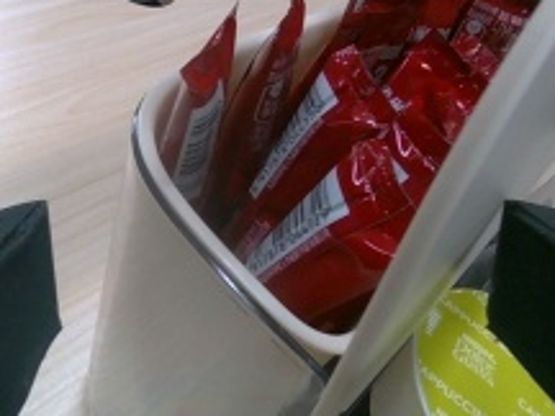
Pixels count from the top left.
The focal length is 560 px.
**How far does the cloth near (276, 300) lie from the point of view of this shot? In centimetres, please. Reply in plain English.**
I don't see the cloth anywhere in the frame.

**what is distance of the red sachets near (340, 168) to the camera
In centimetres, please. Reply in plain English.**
Around 11.4 cm.

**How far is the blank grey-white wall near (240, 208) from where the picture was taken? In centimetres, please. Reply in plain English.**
I can't spot any blank grey-white wall.

